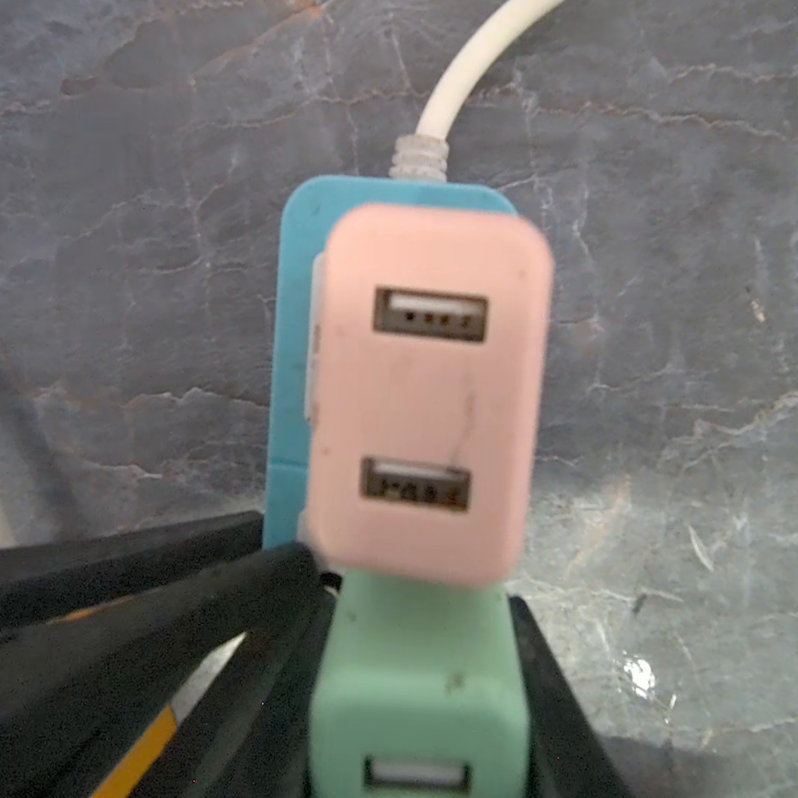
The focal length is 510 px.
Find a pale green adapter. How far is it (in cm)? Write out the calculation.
Position in the image: (420, 702)
Edges: (315, 689), (524, 689)
Size in pixels = 524 - 315 = 209 px
Real size ≈ 2.5 cm
Distance from the camera = focal length × real size / size in pixels = 510 × 2.5 / 209 = 6.1 cm
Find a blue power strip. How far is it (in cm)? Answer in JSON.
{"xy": [310, 200], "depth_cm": 10.1}
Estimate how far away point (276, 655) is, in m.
0.086
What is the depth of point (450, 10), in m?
0.126
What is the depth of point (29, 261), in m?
0.143
